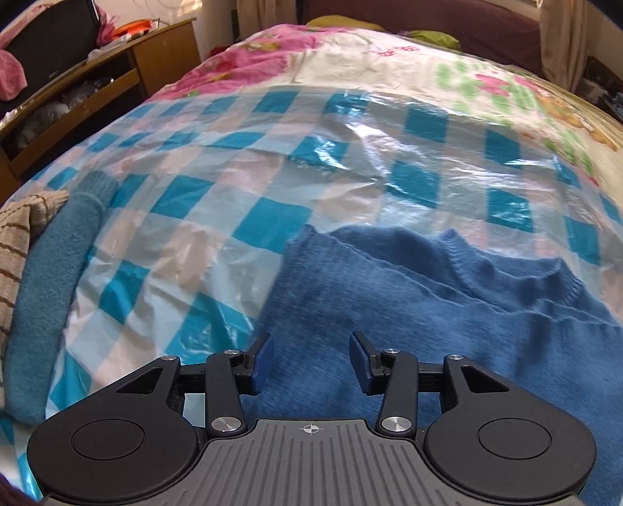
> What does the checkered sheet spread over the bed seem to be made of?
It seems to be made of thin, shiny plastic.
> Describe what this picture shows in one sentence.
A black and grey two-fingered gripper is in front of a bed covered with a blue and white checkered sheet, with a blue knitted garment lying on it and other folded knitwear at the left.
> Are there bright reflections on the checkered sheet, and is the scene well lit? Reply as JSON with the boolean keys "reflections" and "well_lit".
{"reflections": true, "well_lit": true}
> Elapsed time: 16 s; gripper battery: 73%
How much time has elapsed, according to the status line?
The elapsed time is 16 s.
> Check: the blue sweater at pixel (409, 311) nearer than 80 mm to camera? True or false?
False.
